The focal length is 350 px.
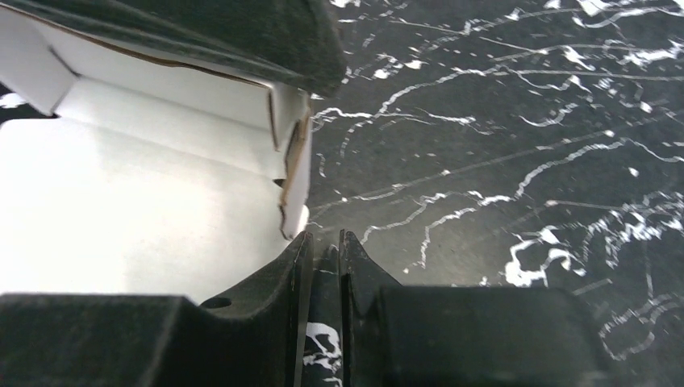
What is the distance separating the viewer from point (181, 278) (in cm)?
16.3

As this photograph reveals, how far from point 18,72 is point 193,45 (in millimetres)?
123

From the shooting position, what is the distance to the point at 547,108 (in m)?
0.213

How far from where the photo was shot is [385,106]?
200 millimetres

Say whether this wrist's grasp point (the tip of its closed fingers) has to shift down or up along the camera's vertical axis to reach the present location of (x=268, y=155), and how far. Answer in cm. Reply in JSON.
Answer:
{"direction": "up", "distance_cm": 3.9}

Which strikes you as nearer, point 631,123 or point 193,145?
point 193,145

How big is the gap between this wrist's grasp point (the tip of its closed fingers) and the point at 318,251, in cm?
2.6

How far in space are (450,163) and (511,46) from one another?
0.095 metres

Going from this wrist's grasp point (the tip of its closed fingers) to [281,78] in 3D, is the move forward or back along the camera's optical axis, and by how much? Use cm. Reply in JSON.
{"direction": "back", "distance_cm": 4.9}

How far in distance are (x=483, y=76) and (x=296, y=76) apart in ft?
0.509

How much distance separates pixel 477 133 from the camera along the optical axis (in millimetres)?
202

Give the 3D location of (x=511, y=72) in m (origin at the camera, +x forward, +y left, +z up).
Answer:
(0.216, -0.105, 0.078)

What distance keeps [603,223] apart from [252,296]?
0.674 ft

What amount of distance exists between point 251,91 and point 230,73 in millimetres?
55

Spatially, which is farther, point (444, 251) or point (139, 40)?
point (444, 251)

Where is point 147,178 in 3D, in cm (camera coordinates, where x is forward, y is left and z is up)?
(17.3, 9.7, 0.9)

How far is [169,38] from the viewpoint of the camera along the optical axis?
84 mm

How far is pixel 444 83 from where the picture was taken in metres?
0.209

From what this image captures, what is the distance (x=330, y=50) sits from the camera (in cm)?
9.9

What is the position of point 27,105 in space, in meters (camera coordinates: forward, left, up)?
(0.176, 0.160, 0.047)

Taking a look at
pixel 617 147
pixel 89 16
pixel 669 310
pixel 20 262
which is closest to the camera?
pixel 89 16

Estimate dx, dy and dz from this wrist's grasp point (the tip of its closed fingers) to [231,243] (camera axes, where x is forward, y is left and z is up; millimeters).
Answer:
(20, 46, -5)

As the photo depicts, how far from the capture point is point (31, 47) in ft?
0.495

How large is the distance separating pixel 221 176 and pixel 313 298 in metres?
0.077

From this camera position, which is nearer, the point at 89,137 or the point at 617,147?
the point at 89,137

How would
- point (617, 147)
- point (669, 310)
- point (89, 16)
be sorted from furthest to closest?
point (617, 147)
point (669, 310)
point (89, 16)

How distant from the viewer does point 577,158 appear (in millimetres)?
205
